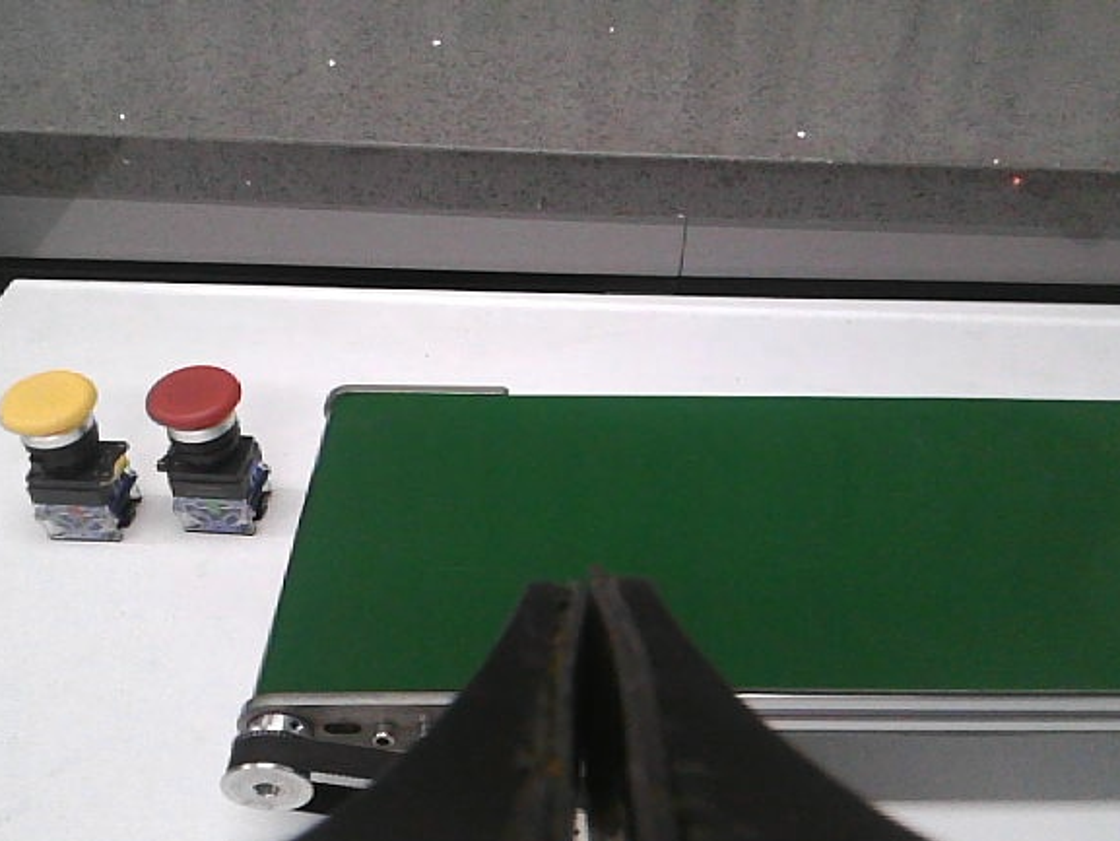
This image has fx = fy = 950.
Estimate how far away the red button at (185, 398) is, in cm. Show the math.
Physical span ≈ 3.7 cm
Edges: (148, 398), (239, 398)
Span in the image = 239 − 148 = 91 px
Distance from the camera = focal length × physical span ÷ span in the image = 950 × 3.7 ÷ 91 = 38.6 cm
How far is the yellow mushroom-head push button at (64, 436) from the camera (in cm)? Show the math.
Physical span ≈ 8.0 cm
Edges: (41, 374), (103, 539)
Span in the image = √((103 − 41)² + (539 − 374)²) = 176 px
Distance from the camera = focal length × physical span ÷ span in the image = 950 × 8.0 ÷ 176 = 43.2 cm
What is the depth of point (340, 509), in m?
0.37
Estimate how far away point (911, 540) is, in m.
0.37
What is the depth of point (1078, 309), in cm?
60.9
